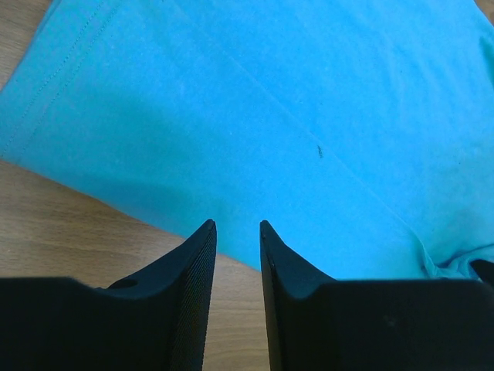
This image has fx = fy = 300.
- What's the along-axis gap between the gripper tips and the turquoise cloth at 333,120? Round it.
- Close to 12 centimetres.
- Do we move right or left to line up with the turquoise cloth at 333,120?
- I'm going with right.
